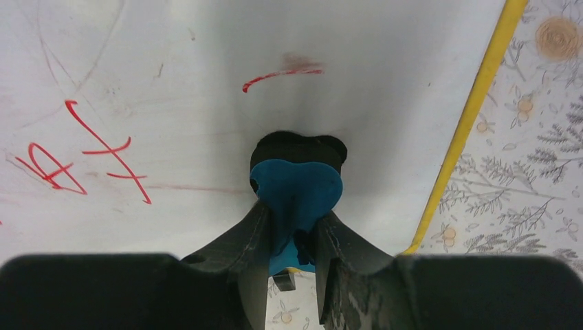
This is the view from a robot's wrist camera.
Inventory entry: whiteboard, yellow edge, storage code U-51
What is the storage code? The storage code is U-51.
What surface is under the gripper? A white board with red marks
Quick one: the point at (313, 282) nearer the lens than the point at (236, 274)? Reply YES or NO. NO
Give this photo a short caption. Gripper with a blue and black object over a marked whiteboard
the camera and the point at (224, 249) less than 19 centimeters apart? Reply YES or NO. YES
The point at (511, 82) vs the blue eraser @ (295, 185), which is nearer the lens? the blue eraser @ (295, 185)
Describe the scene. Dark gripper fingers reach in from the bottom of the view, at a blue and black object on a white board. The board has red handwritten marks and a yellow edge. Beside it is a pale surface with a floral pattern.
